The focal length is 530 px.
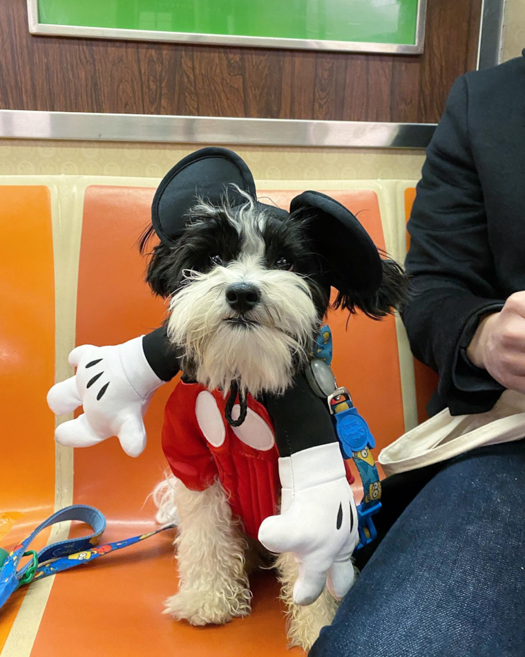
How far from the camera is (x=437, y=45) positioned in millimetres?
1306

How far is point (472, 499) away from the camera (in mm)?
677

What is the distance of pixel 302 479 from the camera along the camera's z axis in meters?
0.61

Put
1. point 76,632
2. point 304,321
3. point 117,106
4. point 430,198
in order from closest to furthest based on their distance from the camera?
1. point 304,321
2. point 76,632
3. point 430,198
4. point 117,106

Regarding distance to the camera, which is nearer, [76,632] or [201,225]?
[201,225]

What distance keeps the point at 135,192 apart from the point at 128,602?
75 centimetres

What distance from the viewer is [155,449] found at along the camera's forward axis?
1.07 meters

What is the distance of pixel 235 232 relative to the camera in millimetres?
593

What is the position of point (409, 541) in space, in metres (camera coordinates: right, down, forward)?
(0.19, 0.27, 0.67)

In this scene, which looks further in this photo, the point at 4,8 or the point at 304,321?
the point at 4,8

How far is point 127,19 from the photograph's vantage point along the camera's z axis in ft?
3.82

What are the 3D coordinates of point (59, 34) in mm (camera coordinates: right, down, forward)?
(-438, -633, 1143)

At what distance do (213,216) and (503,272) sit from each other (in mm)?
527

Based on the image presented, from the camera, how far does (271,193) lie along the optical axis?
1.08 meters

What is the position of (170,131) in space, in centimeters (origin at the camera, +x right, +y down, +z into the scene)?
(-21, -45, 121)

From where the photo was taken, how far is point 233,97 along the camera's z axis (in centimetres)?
123

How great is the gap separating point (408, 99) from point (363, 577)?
112cm

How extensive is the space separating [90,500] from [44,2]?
3.41 feet

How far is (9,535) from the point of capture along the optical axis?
953mm

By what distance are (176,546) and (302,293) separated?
1.92ft

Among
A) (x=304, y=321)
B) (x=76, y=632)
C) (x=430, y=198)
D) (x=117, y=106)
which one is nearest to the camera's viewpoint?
(x=304, y=321)

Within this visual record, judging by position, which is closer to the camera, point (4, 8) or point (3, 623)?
point (3, 623)

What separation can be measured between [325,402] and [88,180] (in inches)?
29.5
